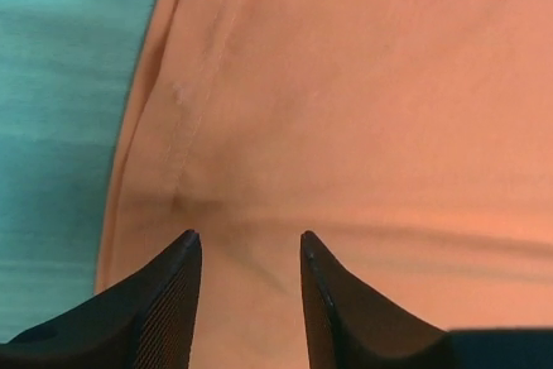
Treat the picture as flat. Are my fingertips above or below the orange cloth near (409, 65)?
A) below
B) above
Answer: A)
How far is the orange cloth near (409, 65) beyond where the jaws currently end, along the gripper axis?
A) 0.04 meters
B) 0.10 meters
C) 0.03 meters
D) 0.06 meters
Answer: D)
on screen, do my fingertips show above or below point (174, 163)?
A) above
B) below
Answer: B)
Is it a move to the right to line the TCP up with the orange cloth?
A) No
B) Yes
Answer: B)
